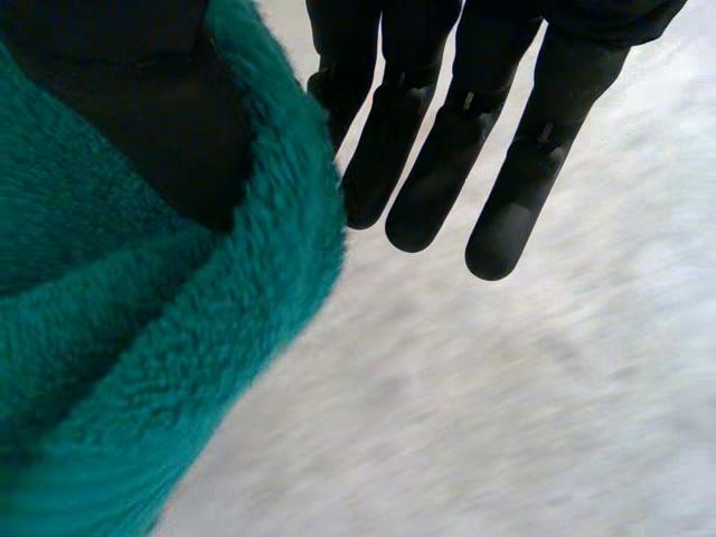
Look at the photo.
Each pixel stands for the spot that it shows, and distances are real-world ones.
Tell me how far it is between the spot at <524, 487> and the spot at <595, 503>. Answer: 72mm
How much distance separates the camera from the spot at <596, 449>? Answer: 454mm
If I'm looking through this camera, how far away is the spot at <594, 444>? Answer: 455mm
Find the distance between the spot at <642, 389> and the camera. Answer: 467mm
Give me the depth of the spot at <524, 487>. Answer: 449mm
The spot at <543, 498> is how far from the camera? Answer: 445mm
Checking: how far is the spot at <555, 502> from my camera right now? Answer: 443mm
